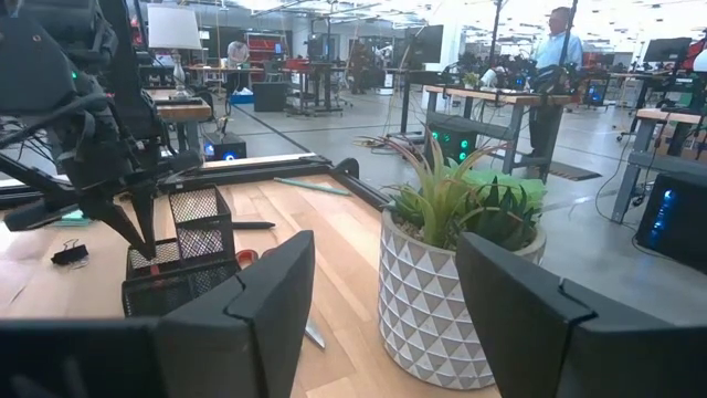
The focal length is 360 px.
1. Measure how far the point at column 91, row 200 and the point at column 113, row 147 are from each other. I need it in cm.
6.7 cm
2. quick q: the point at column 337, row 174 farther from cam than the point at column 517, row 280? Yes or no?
yes
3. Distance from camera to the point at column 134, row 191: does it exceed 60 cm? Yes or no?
no
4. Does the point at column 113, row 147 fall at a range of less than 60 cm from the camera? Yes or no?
yes
